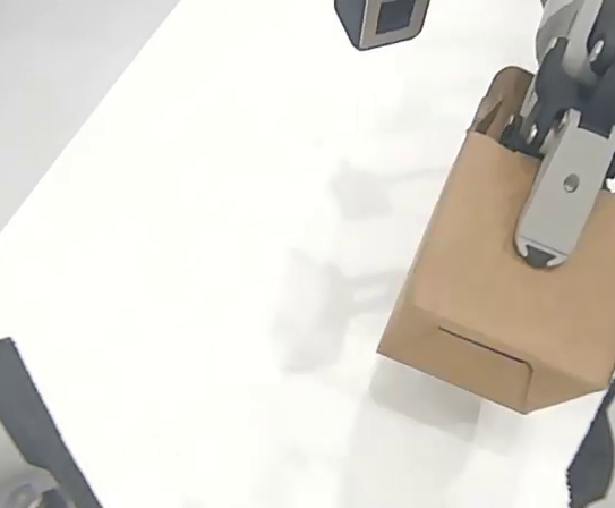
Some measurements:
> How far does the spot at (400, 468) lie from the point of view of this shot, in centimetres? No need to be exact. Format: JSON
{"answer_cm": 26}
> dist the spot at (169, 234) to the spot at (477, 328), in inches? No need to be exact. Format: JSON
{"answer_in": 8}
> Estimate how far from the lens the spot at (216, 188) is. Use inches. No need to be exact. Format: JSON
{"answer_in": 15}
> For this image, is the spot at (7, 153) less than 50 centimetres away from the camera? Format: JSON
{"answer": false}
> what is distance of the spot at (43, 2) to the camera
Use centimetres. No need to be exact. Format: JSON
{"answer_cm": 154}
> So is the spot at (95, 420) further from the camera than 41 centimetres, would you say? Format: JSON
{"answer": false}
